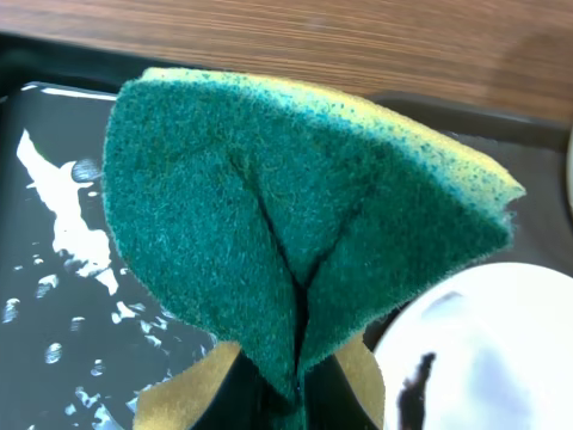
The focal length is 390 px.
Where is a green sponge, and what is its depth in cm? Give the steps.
Position in the image: (289, 196)
Endpoints: (130, 82), (412, 297)
Span in pixels = sqrt((412 - 130)^2 + (297 - 82)^2) = 355 px
True span: about 5.6 cm
Depth = focal length * true span / span in pixels = 390 * 5.6 / 355 = 6.2 cm
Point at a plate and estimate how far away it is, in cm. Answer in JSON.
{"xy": [541, 366], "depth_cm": 23.2}
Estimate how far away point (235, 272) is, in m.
0.071
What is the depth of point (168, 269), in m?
0.073
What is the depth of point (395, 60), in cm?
24.7
